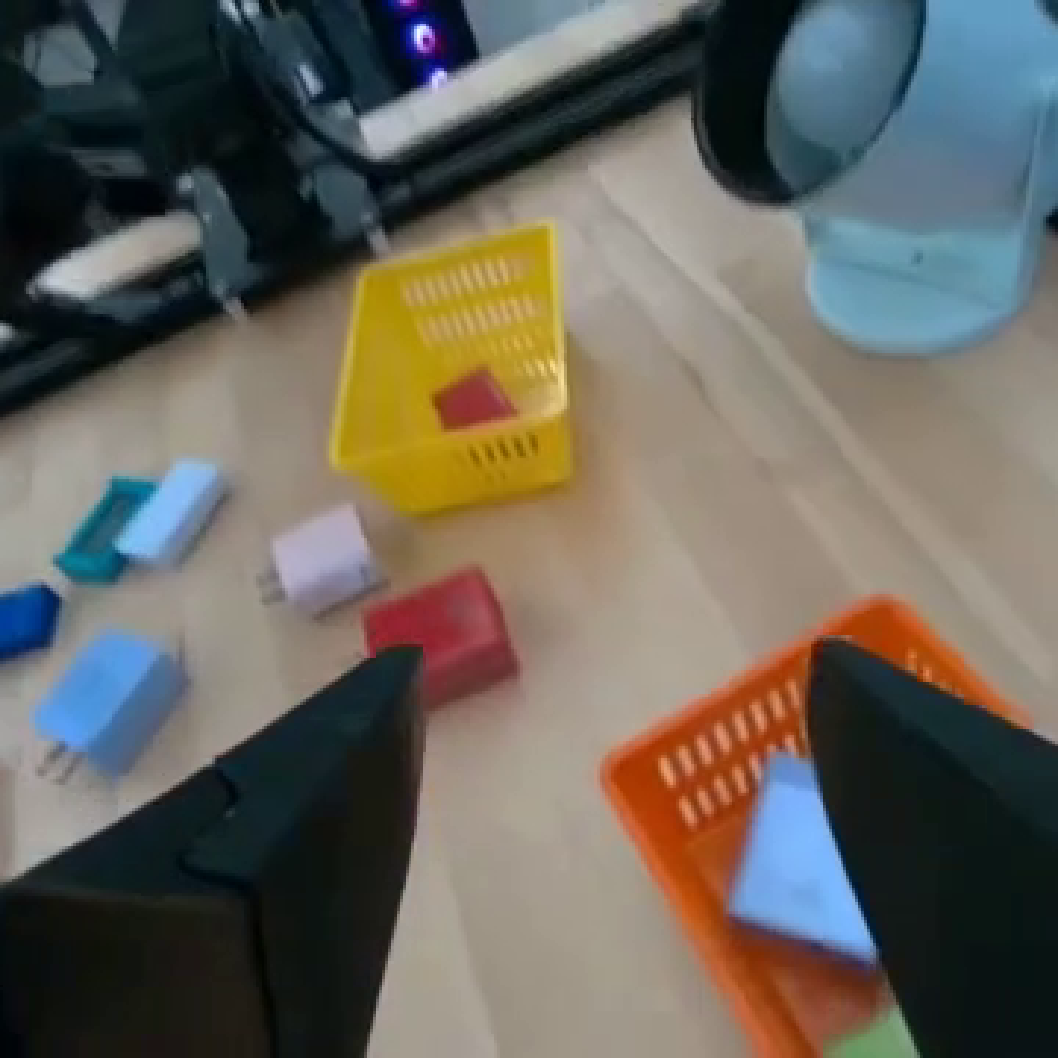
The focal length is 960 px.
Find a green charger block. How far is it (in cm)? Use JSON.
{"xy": [92, 562], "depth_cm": 50.7}
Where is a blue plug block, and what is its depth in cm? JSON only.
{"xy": [1, 627], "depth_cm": 49.2}
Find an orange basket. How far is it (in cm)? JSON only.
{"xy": [680, 777], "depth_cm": 31.1}
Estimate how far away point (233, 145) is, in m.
0.596
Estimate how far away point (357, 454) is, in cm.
45.2
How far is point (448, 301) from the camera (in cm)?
53.1
